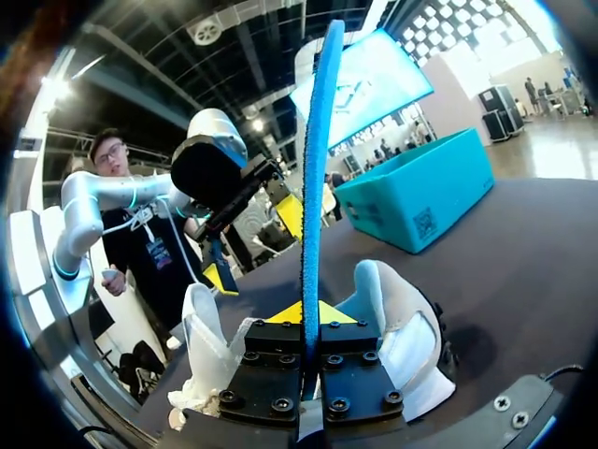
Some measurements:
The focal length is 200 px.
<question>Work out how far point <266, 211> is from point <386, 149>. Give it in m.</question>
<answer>Around 4.70 metres, point to point.</answer>
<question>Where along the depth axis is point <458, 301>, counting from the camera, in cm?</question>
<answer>It's about 16 centimetres away.</answer>
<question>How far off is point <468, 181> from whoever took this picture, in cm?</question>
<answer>29 centimetres, roughly.</answer>
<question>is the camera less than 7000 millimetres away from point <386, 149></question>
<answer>Yes</answer>
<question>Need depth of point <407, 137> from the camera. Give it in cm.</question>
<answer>Approximately 540 centimetres.</answer>
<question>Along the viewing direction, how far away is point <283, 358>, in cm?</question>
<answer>Depth: 6 centimetres.</answer>
